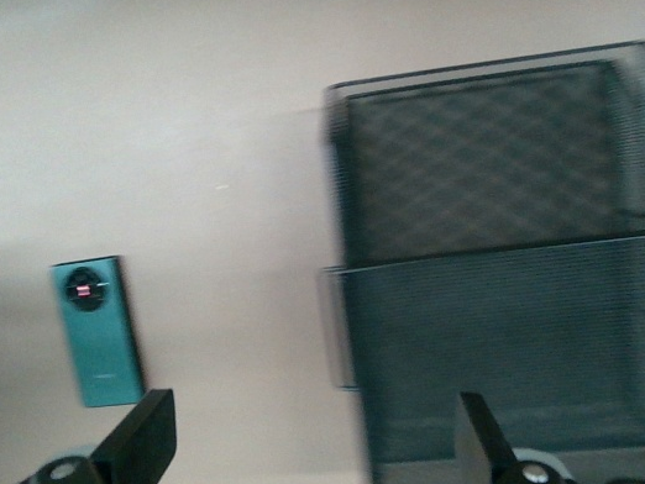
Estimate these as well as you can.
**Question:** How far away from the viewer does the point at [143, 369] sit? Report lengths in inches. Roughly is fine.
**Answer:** 20 inches

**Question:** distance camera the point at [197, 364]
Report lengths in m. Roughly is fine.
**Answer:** 0.50 metres

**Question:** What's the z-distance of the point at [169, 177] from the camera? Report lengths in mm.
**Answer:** 482 millimetres

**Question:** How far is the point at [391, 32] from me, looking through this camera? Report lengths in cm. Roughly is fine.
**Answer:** 43 centimetres

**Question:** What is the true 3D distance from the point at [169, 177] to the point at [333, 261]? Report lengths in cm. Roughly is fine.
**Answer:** 18 centimetres

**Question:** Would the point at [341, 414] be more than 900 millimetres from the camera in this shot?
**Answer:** no

